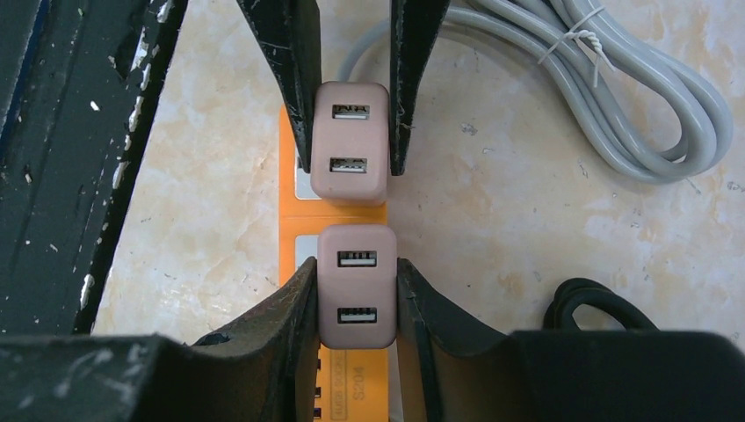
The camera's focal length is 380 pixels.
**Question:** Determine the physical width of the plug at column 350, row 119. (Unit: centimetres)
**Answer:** 2.5

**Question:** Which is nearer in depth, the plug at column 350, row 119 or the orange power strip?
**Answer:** orange power strip

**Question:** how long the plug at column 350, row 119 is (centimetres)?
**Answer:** 4.0

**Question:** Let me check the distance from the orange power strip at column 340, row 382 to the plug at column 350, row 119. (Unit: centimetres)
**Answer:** 9.4

